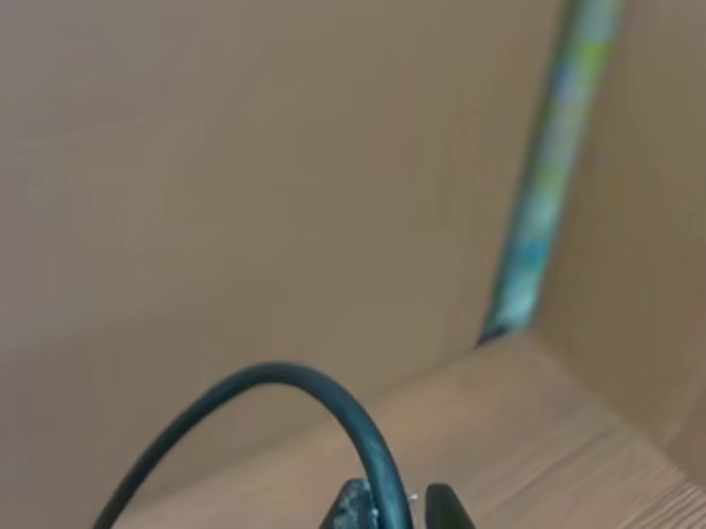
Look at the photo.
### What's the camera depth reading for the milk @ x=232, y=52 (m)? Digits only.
No milk in this image

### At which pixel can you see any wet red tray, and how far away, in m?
No wet red tray in view

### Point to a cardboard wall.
x=175, y=155

